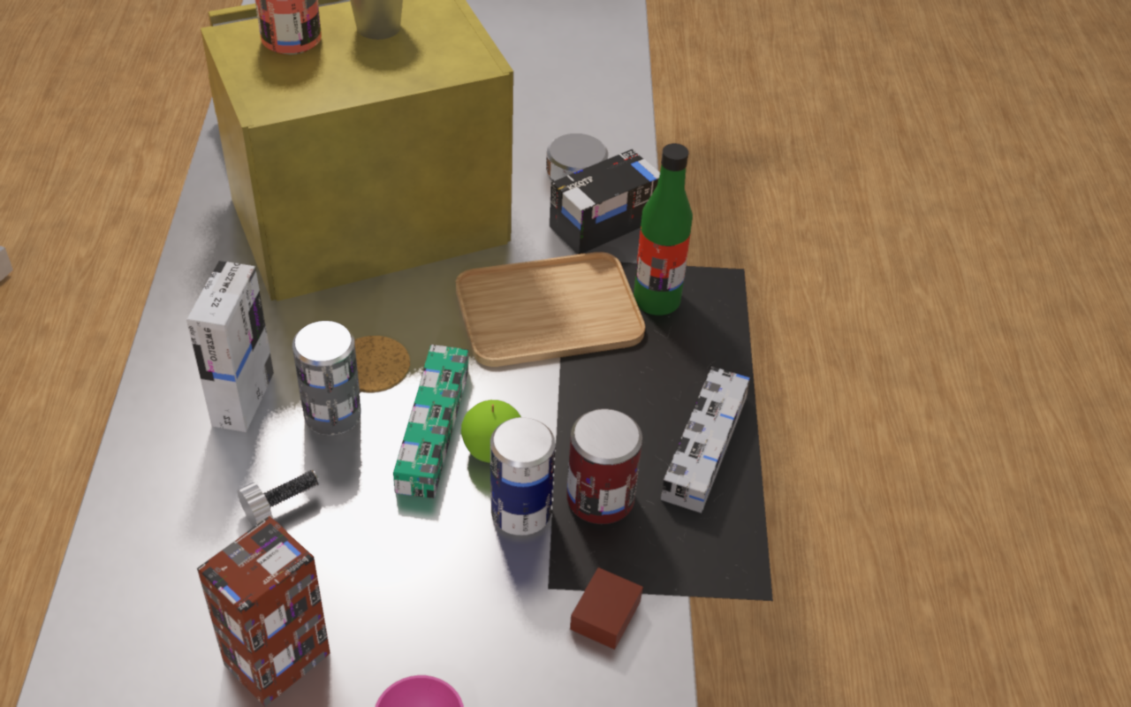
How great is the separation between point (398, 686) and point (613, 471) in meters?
0.30

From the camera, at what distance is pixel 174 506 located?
1.40 metres

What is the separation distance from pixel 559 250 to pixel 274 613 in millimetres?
701

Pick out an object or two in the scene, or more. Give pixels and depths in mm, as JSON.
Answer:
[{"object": "can", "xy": [328, 377], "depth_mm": 1409}, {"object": "box", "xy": [602, 201], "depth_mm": 1667}]

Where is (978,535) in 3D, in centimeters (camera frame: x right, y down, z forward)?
(71.6, 31.5, 228.1)

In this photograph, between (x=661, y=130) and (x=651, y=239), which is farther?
(x=661, y=130)

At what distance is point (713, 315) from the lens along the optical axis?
1.64 m

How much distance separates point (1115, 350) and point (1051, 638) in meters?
0.73

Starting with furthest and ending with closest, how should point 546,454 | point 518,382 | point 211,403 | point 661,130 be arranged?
point 661,130, point 518,382, point 211,403, point 546,454

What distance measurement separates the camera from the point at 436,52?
5.093 feet

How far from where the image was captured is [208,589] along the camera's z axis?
1.16 m

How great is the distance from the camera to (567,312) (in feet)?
5.34

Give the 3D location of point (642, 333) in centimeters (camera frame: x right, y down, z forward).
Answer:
(9.4, -2.4, 159.9)

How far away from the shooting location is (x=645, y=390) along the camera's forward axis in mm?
1548

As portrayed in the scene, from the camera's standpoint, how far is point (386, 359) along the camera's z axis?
1560mm

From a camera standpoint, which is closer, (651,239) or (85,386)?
(651,239)

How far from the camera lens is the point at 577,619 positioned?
129.9 centimetres

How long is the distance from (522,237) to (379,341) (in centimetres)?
26.2
